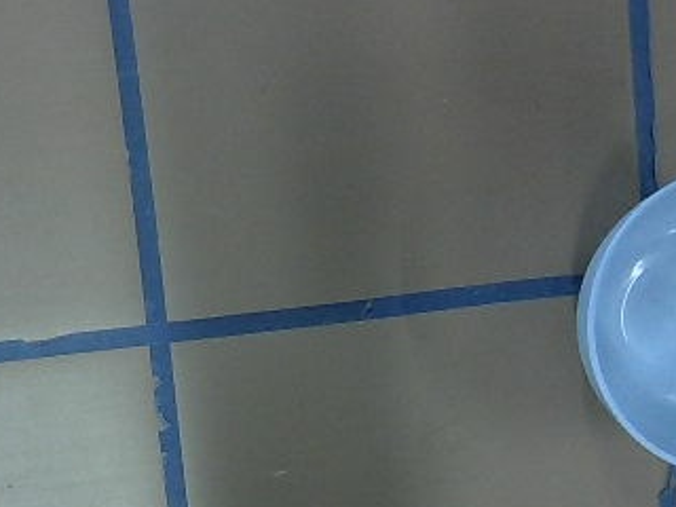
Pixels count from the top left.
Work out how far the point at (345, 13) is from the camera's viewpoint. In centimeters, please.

47.3

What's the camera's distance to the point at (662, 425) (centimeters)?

47.3

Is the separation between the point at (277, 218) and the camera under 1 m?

Yep

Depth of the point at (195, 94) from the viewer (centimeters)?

46.2

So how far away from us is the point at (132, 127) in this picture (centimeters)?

45.8

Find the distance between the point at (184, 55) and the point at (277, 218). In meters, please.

0.087

